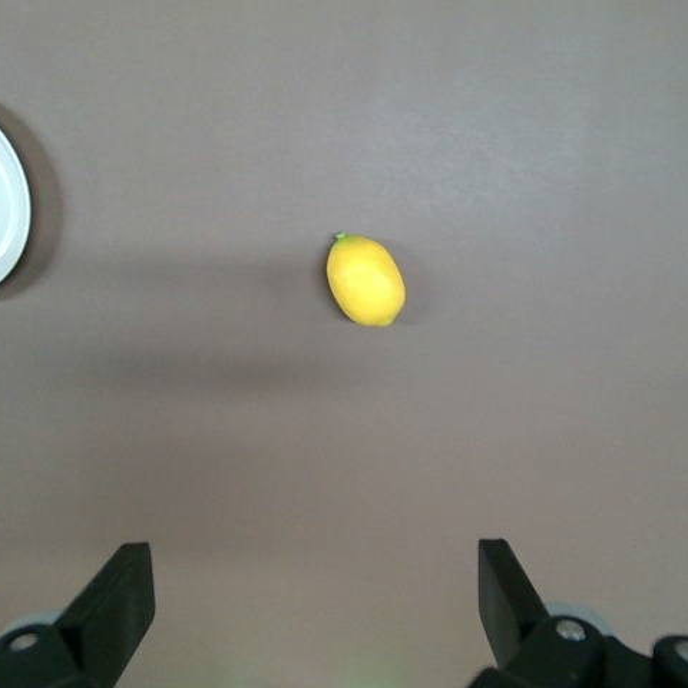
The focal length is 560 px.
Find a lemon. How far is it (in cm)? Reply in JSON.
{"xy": [364, 275], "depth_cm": 48.6}
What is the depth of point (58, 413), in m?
0.584
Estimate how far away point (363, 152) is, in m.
0.523
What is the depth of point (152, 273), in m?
0.551
